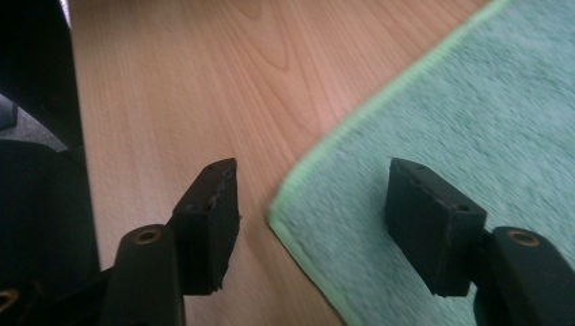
The towel at (475,116) has a depth from the camera of 4.9 inches.
From the lens, the table at (134,135) is about 5.4 inches away.
Seen from the camera, of pixel (266,122) and pixel (176,29) the further one is pixel (176,29).
In this photo, of pixel (388,103) and pixel (364,307), the more distant one is pixel (388,103).
The distance from the camera to pixel (242,128) comes out to 5.2 inches.
The range from the camera to pixel (497,18) is 5.7 inches.
